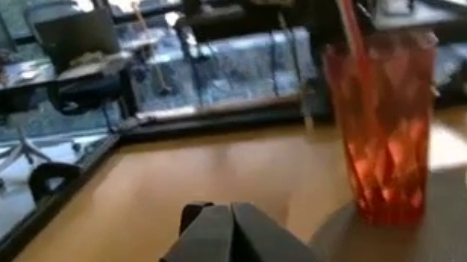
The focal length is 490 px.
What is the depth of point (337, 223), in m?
0.470
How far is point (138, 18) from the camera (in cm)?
345.7
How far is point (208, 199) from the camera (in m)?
0.591
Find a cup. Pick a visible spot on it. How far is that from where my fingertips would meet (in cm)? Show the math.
Where the fingertips would meet: pixel (230, 225), depth ~ 11.0 cm
Cup: pixel (381, 88), depth ~ 40.1 cm
Ahead = object depth - fingertip depth = 40.1 - 11.0 = 29.1 cm
Right of the fingertips ~ 15.1 cm
Down from the fingertips ~ -6.1 cm
Straight-line distance = sqrt(ahead**2 + right**2 + down**2) = sqrt(29.1**2 + 15.1**2 + (-6.1)**2) = 33.3 cm
